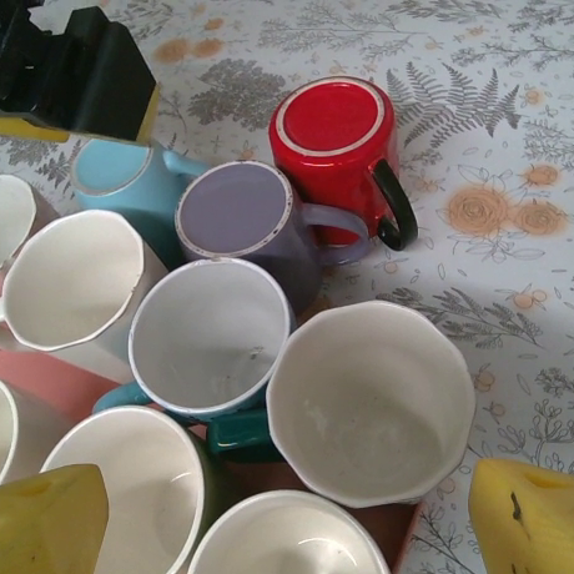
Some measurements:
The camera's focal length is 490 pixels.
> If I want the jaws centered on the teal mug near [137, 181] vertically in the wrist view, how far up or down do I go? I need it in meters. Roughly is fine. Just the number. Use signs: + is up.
0.01
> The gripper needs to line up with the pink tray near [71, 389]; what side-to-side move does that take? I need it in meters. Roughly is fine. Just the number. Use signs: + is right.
-0.15
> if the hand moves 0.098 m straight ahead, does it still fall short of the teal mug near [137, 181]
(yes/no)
Yes.
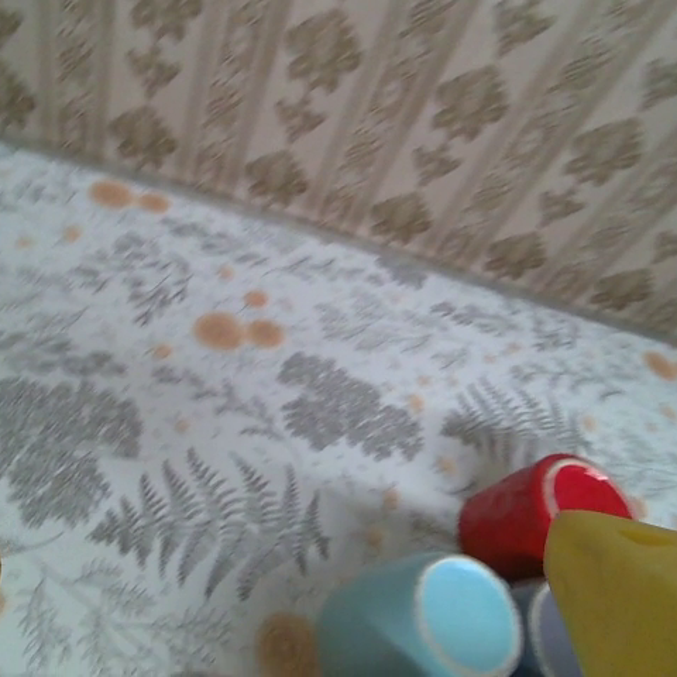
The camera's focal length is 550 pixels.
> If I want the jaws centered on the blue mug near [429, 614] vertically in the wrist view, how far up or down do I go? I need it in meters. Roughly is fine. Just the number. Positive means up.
-0.16
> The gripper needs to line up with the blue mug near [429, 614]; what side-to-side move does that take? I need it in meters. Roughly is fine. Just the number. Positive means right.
0.08
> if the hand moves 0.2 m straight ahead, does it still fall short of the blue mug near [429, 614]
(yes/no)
No.
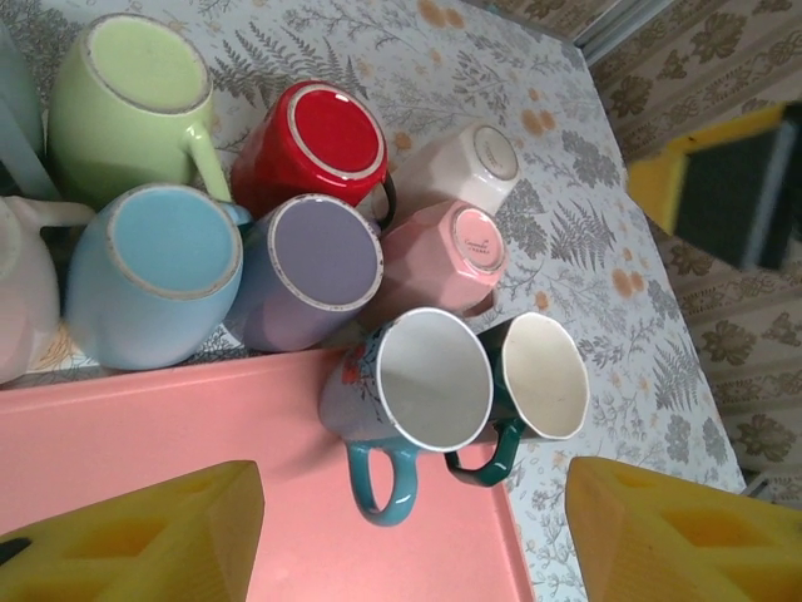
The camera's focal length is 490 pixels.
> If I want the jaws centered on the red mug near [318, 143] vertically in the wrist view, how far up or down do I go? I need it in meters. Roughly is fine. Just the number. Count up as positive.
0.03
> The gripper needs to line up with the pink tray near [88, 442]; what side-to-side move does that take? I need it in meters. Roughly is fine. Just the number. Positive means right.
-0.17
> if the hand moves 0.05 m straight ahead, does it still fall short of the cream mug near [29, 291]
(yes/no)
Yes.
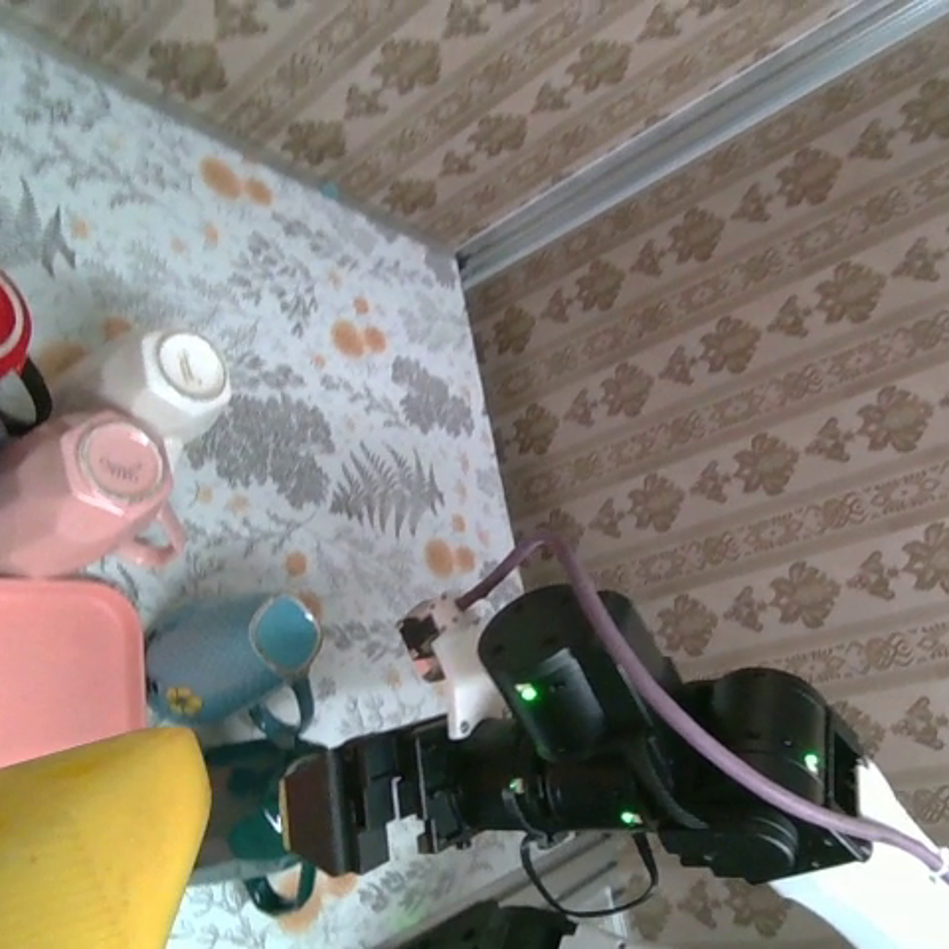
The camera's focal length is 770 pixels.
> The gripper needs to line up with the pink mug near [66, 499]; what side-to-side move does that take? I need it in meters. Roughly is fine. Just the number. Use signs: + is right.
-0.27
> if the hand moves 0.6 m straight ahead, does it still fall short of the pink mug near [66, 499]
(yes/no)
No.
